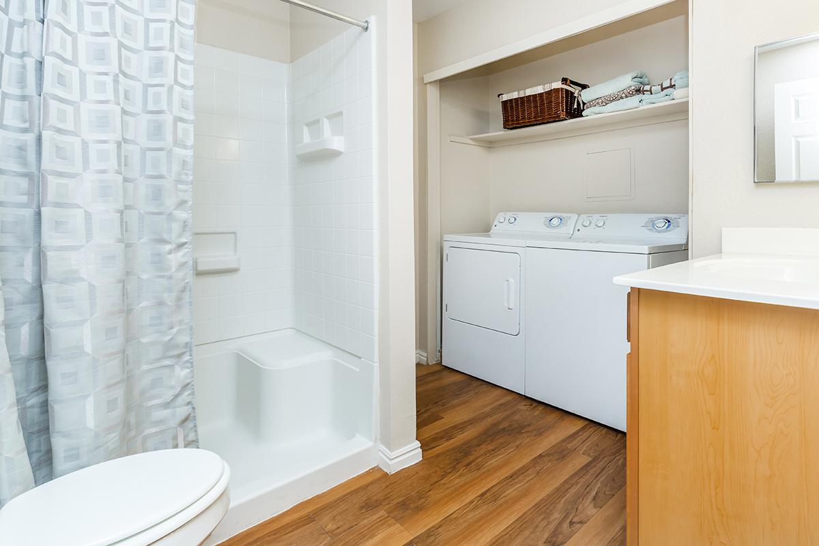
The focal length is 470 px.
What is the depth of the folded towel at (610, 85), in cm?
244.5
